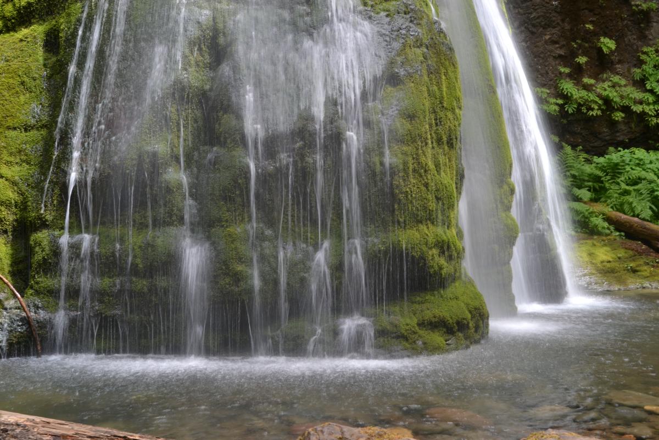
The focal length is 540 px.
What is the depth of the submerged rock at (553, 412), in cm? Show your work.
Edge pixels: (529, 413), (572, 410)
True size ≈ 31.2 cm
Apparent size = √((572 - 529)² + (413 - 410)²) = 43 px
Distance from the camera = focal length · true size / apparent size = 540 · 31.2 / 43 = 391.8 cm
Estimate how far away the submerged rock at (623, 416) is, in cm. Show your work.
Edge pixels: (604, 413), (647, 418)
True size ≈ 30.3 cm
Apparent size = √((647 - 604)² + (418 - 413)²) = 43 px
Distance from the camera = focal length · true size / apparent size = 540 · 30.3 / 43 = 380.5 cm
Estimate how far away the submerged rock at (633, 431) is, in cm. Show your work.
Edge pixels: (612, 428), (654, 432)
True size ≈ 27.6 cm
Apparent size = √((654 - 612)² + (432 - 428)²) = 42 px
Distance from the camera = focal length · true size / apparent size = 540 · 27.6 / 42 = 354.9 cm
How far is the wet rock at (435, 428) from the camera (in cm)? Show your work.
Edge pixels: (410, 429), (456, 427)
True size ≈ 31.1 cm
Apparent size = √((456 - 410)² + (429 - 427)²) = 46 px
Distance from the camera = focal length · true size / apparent size = 540 · 31.1 / 46 = 365.1 cm
